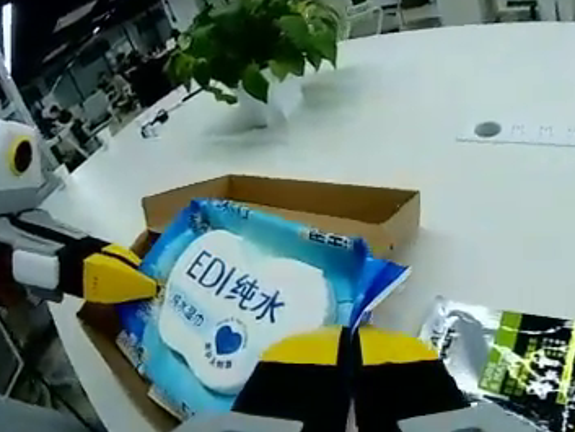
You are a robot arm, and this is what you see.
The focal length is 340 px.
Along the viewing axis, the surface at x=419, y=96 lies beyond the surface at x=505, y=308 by 32.8 centimetres.
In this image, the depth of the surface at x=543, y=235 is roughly 26.6 centimetres.
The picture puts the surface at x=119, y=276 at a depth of 19.5 centimetres.
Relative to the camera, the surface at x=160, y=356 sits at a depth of 17.4 centimetres.
